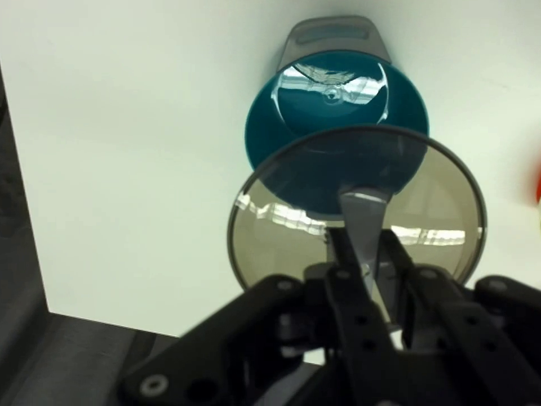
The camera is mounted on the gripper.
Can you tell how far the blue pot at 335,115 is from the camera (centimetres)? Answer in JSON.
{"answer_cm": 32.3}
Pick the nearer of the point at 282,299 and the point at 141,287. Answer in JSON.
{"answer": "point at 282,299"}
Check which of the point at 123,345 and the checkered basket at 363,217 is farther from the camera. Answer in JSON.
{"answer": null}
